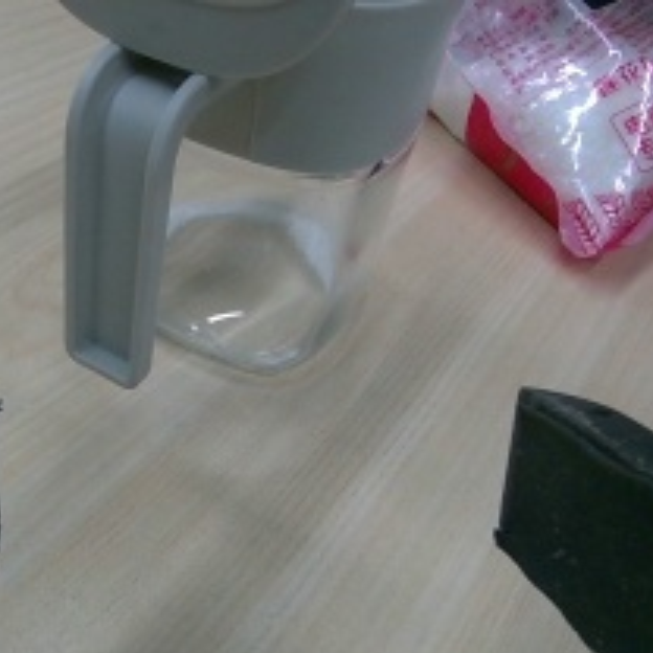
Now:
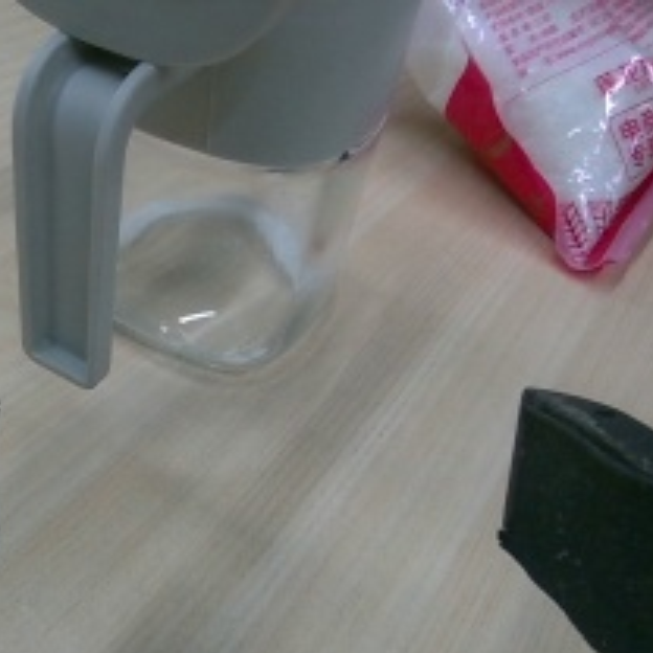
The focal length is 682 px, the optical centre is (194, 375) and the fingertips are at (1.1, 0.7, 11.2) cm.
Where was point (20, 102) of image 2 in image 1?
[74, 110]
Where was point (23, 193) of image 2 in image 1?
[73, 198]
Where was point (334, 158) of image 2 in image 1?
[369, 166]
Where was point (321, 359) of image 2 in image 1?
[352, 360]
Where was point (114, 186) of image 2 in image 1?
[164, 193]
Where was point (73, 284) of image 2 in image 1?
[119, 287]
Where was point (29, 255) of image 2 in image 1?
[76, 259]
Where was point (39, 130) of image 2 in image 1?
[91, 137]
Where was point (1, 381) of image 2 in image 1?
[40, 380]
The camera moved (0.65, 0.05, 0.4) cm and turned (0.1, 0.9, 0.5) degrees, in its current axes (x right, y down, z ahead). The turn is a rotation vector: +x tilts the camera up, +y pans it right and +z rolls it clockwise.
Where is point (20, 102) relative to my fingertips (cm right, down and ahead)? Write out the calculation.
Same point in image 1: (74, 110)
Lens distortion: small
Without the rotation = (74, 110) rotated by (-0.1, -0.9, -0.5) degrees = (61, 112)
Shift in x = 61 - 20 = 41 px
Pixels from centre = 61 - 194 = -133 px
Depth = (focal length * move right - pixels from centre * move ahead) / shift = (682 * 0.65 - (-133) * 0.4) / 41 = (443.3 - (-53.2)) / 41 = 496.5 / 41 = 12.1 cm
Right of the camera = (x - centre x) * depth / focal length = (20 - 194) * 12.1 / 682 = -3.1 cm
Down from the camera = (y - centre y) * depth / focal length = (102 - 375) * 12.1 / 682 = -4.8 cm
From the fingertips = (right, down, depth) - fingertips = (-3.1, -4.8, 12.1) - (1.1, 0.7, 11.2) = (-4.2, -5.5, 0.9) cm
Would closing now pinch that exact spot? no
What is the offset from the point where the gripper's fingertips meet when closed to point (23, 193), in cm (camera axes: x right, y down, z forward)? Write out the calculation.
Same point in image 1: (73, 198)
Lens distortion: small
Without the rotation = (73, 198) rotated by (-0.1, -0.9, -0.5) degrees = (60, 200)
Shift in x = 60 - 23 = 37 px
Pixels from centre = 60 - 194 = -134 px
Depth = (focal length * move right - pixels from centre * move ahead) / shift = (682 * 0.65 - (-134) * 0.4) / 37 = (443.3 - (-53.6)) / 37 = 496.9 / 37 = 13.4 cm
Right of the camera = (x - centre x) * depth / focal length = (23 - 194) * 13.4 / 682 = -3.4 cm
Down from the camera = (y - centre y) * depth / focal length = (193 - 375) * 13.4 / 682 = -3.6 cm
From the fingertips = (right, down, depth) - fingertips = (-3.4, -3.6, 13.4) - (1.1, 0.7, 11.2) = (-4.5, -4.3, 2.2) cm
Would closing now pinch that exact spot? no
